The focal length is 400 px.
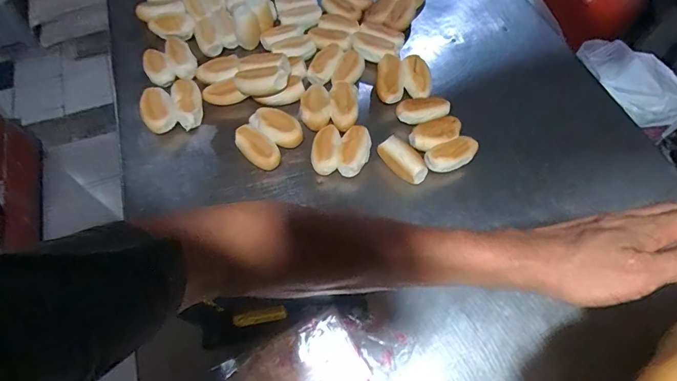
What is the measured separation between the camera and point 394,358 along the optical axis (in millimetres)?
501

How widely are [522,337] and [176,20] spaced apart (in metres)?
0.789

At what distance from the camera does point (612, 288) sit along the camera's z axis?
25.5 cm

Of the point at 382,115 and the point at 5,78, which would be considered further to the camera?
the point at 5,78

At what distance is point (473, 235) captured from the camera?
11.32 inches

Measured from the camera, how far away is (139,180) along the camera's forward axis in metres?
0.612

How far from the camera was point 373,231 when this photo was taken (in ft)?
0.935

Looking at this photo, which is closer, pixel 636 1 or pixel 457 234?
pixel 457 234

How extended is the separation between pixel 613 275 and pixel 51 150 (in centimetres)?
200.4

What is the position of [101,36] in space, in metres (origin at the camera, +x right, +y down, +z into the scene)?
(-1.160, -0.757, 1.944)

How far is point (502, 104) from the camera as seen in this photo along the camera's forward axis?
0.725 meters

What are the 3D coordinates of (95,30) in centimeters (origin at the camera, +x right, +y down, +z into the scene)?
(-116.8, -76.7, 190.7)

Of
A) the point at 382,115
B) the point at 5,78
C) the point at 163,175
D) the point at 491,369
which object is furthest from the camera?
the point at 5,78

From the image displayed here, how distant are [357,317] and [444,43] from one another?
22.69 inches

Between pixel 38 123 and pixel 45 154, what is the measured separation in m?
0.165

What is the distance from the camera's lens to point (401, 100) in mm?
688

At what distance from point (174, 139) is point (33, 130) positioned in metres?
1.426

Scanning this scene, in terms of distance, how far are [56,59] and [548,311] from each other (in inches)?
81.76

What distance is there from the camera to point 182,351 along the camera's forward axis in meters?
0.508

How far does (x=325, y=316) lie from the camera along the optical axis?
1.665ft

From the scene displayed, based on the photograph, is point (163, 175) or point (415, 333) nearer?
point (415, 333)

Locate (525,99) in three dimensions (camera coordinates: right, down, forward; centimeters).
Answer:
(34.2, -16.6, 72.6)

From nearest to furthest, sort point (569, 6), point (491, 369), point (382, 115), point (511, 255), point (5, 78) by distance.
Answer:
point (511, 255) → point (491, 369) → point (382, 115) → point (569, 6) → point (5, 78)
